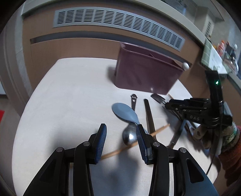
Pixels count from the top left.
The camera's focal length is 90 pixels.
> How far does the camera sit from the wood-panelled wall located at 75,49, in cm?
Its depth is about 29.9 centimetres.
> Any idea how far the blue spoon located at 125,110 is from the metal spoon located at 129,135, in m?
I'd say 0.047 metres.
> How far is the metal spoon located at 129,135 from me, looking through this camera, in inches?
6.1 inches from the camera.
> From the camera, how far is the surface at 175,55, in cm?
That's 37.7 centimetres.
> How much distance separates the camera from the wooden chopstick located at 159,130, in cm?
17.5 centimetres, roughly.
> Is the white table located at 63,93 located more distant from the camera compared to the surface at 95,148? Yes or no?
Yes.
